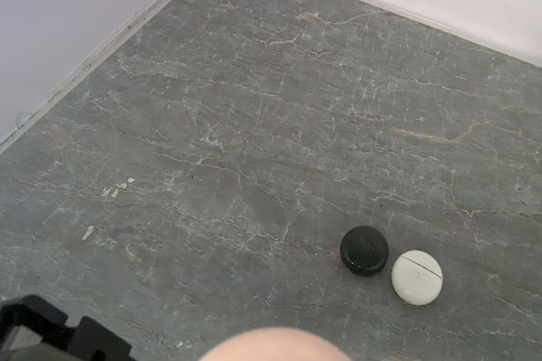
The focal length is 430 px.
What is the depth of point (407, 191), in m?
0.493
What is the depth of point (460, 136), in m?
0.534
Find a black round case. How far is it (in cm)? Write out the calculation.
Pixel: (364, 251)
Endpoints: (364, 225), (364, 276)
Size in pixels = 276 - 225 = 51 px
Actual size: about 5.0 cm
Distance from the camera = focal length * actual size / size in pixels = 430 * 5.0 / 51 = 42.2 cm
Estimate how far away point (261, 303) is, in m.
0.426
